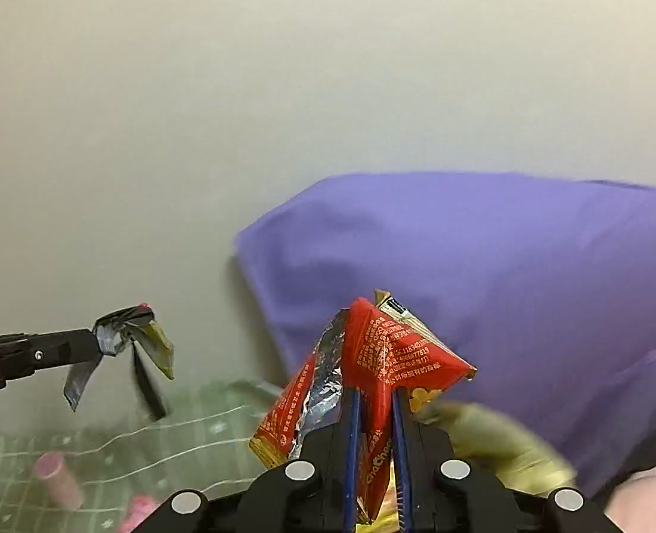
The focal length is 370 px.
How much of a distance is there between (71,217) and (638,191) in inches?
34.12

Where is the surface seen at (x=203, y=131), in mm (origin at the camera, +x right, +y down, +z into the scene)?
(-136, -146, 361)

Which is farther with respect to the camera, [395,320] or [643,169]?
[643,169]

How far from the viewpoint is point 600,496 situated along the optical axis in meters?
0.379

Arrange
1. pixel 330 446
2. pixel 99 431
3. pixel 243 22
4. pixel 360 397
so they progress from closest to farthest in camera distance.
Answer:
1. pixel 330 446
2. pixel 360 397
3. pixel 243 22
4. pixel 99 431

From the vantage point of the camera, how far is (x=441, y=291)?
1.078ft

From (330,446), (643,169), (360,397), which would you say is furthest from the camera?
(643,169)

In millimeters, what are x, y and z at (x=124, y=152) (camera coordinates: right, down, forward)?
(-224, -129, 346)

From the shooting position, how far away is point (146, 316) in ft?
0.655

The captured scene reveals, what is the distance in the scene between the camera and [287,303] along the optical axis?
372mm

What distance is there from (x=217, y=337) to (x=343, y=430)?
36.8 cm

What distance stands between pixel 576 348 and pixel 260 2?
0.546 metres

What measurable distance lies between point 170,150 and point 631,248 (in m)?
0.605

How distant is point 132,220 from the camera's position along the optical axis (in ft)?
1.208

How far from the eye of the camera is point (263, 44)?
346mm

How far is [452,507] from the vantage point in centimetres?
6.2

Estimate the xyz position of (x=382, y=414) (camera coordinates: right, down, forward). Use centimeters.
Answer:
(1.5, 4.3, 10.0)

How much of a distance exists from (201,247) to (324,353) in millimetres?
303

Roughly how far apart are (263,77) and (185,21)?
0.119 metres

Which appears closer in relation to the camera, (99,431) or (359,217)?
(359,217)

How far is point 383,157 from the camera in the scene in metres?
0.411

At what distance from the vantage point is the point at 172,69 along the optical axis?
0.333 m

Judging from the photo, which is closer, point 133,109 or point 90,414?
point 133,109
